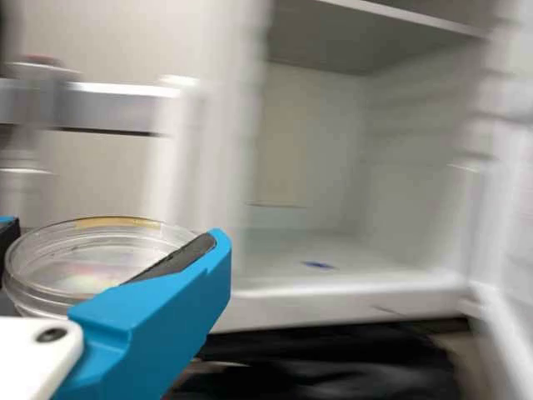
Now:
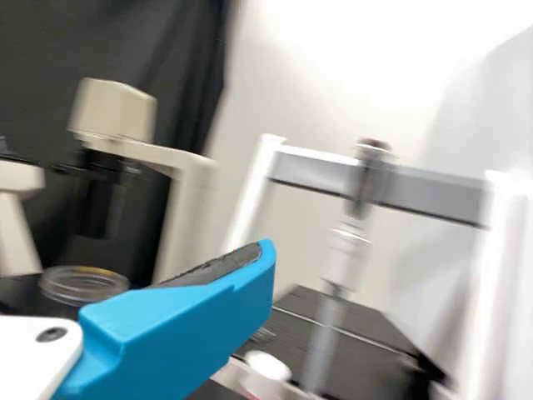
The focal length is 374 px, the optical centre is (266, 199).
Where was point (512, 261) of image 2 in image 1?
[194, 166]
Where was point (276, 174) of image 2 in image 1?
out of view
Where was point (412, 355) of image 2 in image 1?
hidden
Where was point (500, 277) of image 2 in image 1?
[183, 185]
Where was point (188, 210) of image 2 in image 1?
out of view
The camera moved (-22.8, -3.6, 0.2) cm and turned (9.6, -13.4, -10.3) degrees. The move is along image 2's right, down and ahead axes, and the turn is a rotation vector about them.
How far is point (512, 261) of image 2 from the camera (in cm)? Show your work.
In image 1: (194, 166)
Lens distortion: small
With the camera's turn undone = (194, 166) rotated by (-9.6, 13.4, 10.3) degrees = (283, 224)
Shift in x = 283 - 512 = -229 px
Pixels from centre = 283 - 266 = 17 px
Depth = (focal length * move right - pixels from centre * move ahead) / shift = (374 * (-22.8) - 17 * 0.2) / (-229) = (-8527.2 - 3.4) / (-229) = -8530.6 / (-229) = 37.3 cm
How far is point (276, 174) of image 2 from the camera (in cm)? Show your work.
In image 1: out of view, so can't triangulate
Depth: about 43.9 cm
